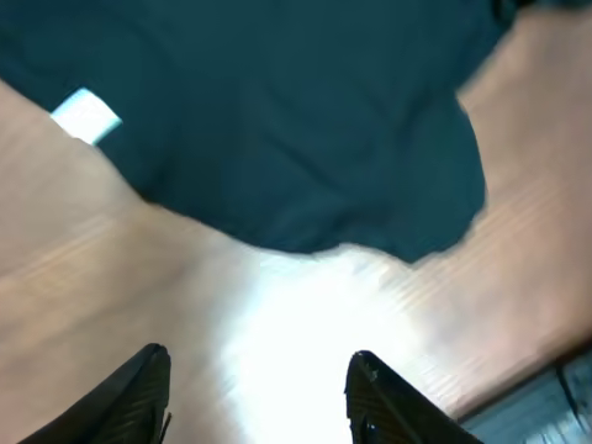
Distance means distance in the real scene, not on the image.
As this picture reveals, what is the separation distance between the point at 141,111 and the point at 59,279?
0.168 meters

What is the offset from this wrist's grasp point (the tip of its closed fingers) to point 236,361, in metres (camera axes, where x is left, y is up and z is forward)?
(0.050, -0.104, 0.296)

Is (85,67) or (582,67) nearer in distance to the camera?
(85,67)

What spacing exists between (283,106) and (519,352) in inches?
14.62

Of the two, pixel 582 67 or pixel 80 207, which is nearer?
pixel 80 207

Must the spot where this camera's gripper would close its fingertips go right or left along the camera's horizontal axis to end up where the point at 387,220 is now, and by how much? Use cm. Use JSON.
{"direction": "right", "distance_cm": 9.9}

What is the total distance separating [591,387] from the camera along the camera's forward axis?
45.7 cm

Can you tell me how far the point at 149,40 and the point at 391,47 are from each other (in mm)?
219

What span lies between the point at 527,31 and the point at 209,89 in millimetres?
314

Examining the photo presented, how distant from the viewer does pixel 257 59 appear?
1.164 ft

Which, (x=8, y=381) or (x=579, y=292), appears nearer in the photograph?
(x=8, y=381)

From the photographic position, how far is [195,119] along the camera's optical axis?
1.149 feet

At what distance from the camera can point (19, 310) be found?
0.339 m

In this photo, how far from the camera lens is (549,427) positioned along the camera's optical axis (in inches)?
18.12

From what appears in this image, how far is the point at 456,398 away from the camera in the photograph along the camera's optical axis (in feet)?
1.485

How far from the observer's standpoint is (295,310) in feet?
1.301

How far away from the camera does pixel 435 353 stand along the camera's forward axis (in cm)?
43.9

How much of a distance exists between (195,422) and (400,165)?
32.5 centimetres

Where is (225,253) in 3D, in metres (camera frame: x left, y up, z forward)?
(0.067, -0.030, 0.373)

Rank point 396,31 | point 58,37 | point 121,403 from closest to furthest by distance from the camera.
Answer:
1. point 121,403
2. point 58,37
3. point 396,31

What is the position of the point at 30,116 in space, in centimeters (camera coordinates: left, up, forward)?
(22.5, 8.9, 31.9)

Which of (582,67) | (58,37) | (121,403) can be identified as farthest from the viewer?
(582,67)

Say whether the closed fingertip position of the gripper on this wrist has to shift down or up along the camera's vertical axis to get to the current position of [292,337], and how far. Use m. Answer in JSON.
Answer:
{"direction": "down", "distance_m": 0.081}

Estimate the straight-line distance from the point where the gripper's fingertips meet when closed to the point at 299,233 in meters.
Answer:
0.292

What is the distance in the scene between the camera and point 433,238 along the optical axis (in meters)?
0.418

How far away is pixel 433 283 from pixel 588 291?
18.8 cm

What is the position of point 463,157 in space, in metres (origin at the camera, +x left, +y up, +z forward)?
(-0.165, 0.064, 0.412)
